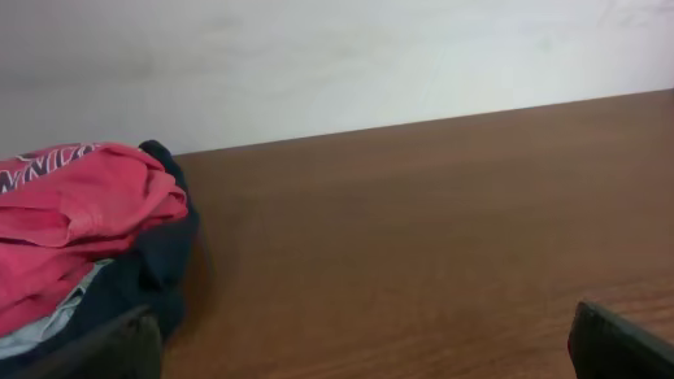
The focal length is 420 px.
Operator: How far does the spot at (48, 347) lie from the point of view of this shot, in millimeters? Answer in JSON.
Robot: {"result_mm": 272}
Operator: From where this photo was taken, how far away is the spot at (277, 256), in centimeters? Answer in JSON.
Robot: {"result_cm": 39.2}
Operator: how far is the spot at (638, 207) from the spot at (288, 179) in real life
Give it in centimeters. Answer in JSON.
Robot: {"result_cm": 37.7}
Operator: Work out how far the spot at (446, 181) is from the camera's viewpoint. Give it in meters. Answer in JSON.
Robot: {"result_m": 0.473}
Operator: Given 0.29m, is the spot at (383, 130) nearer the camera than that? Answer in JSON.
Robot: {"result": false}
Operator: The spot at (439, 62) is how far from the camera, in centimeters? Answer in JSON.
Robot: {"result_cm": 59.4}
